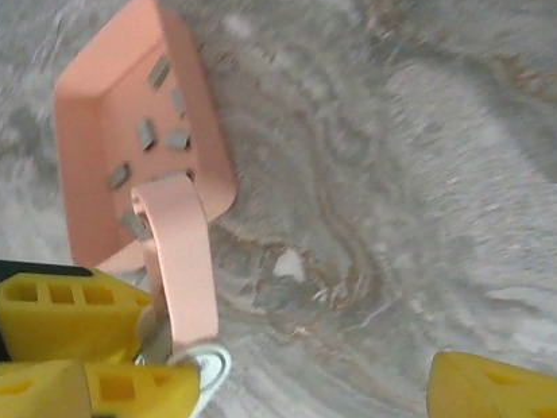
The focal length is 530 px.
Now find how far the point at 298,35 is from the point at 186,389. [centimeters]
My estimate is 24.2 centimeters.
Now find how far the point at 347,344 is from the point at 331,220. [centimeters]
My estimate is 6.6 centimeters.
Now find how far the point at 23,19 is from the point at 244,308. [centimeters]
My estimate is 48.2 centimeters.
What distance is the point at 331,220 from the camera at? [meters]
That's 0.295 meters.
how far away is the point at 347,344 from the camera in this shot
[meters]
Approximately 0.276 meters.
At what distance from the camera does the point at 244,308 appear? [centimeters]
About 32.0 centimeters from the camera.
